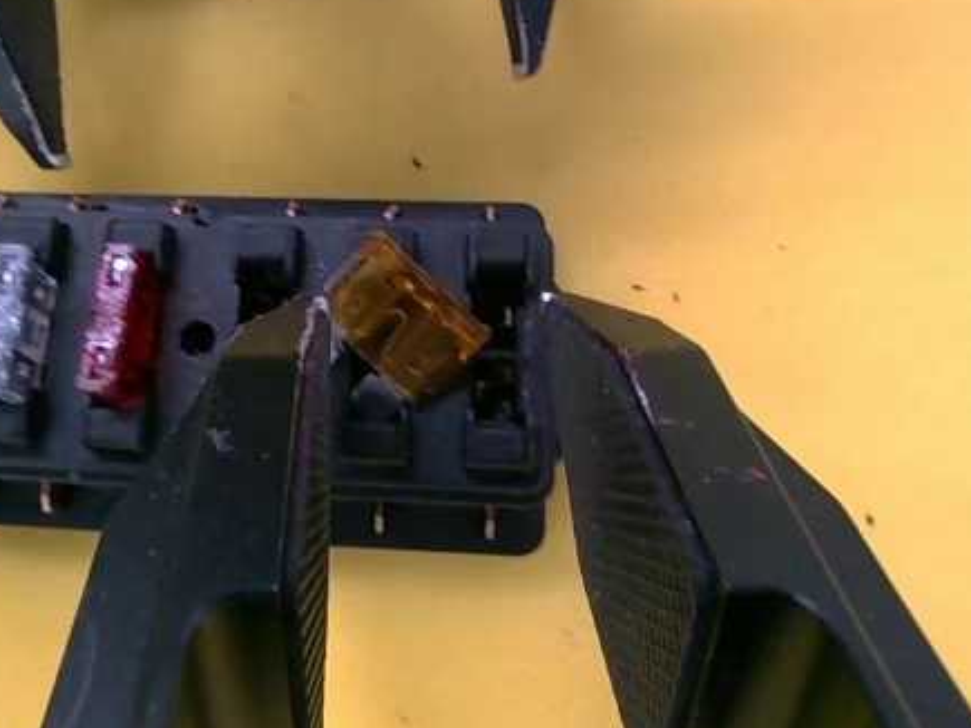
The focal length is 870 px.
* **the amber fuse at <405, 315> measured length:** 2 centimeters.
